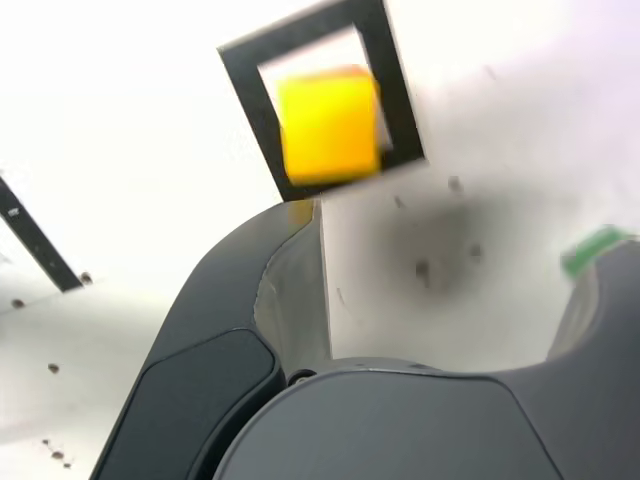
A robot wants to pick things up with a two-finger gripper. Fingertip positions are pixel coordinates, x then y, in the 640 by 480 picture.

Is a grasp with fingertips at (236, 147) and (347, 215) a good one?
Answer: No

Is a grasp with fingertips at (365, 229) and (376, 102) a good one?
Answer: No

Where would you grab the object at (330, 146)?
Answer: [[268, 126], [389, 118]]

